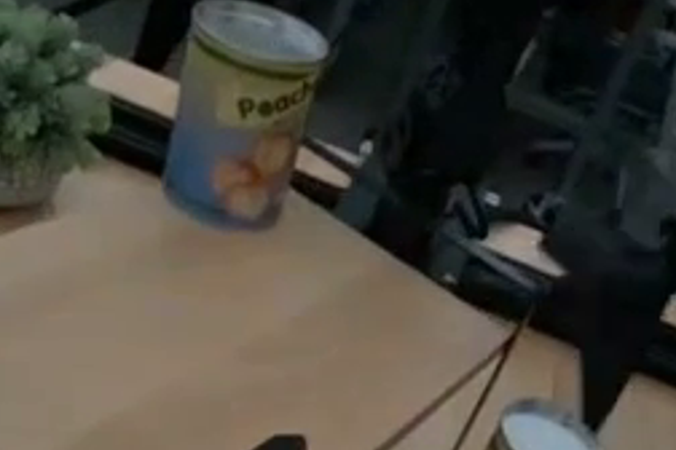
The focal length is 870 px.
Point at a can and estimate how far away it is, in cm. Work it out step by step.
Location: (258, 49)
Opposite edges: (212, 223), (266, 7)
Span in pixels = sqrt((266 - 212)**2 + (223 - 7)**2) = 223 px
True span ~ 11.7 cm
Depth = focal length * true span / span in pixels = 870 * 11.7 / 223 = 45.6 cm
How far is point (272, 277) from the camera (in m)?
0.441
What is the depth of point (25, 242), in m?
0.401
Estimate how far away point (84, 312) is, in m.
0.377
